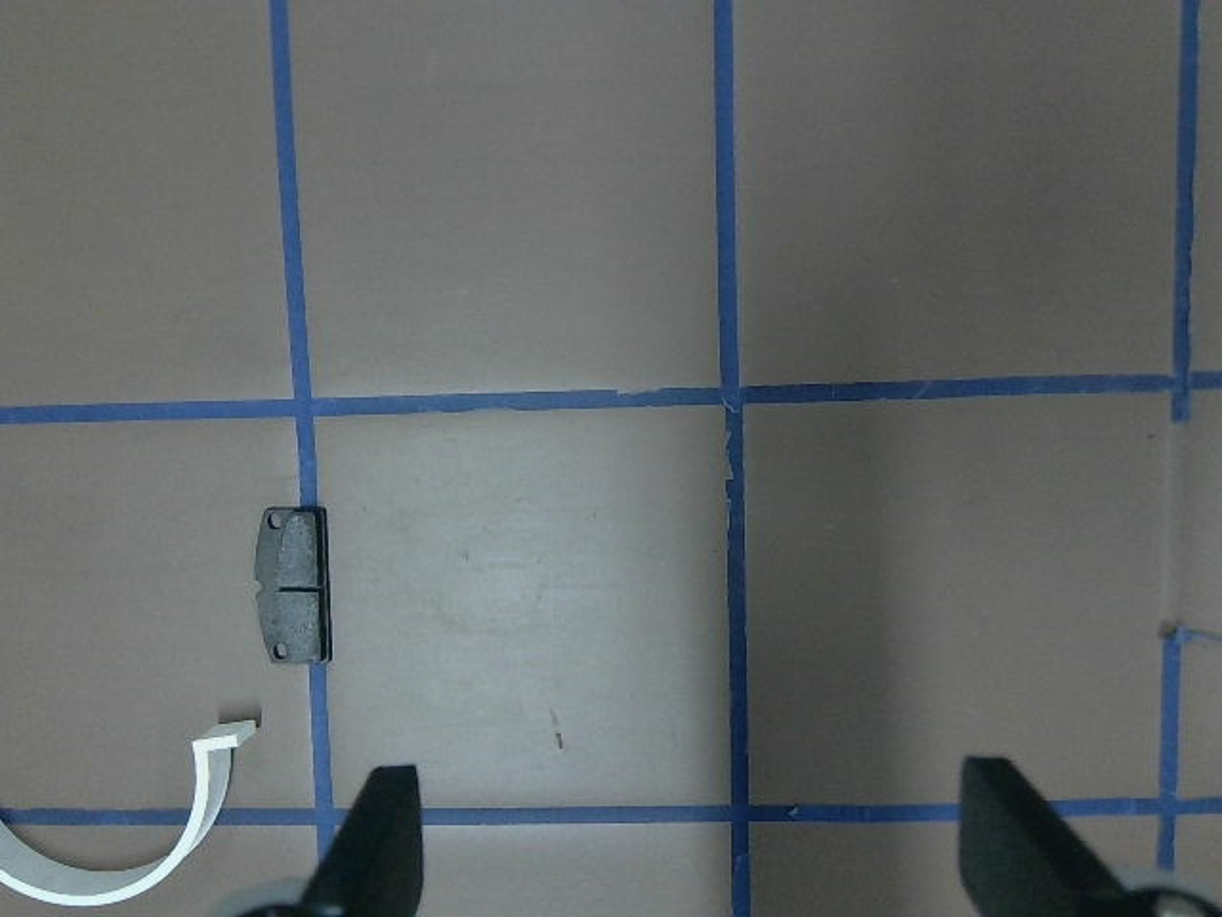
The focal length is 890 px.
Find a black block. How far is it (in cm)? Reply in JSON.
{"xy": [293, 583], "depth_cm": 49.9}
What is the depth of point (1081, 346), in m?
0.48
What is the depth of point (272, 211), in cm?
49.1
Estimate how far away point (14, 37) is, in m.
0.49
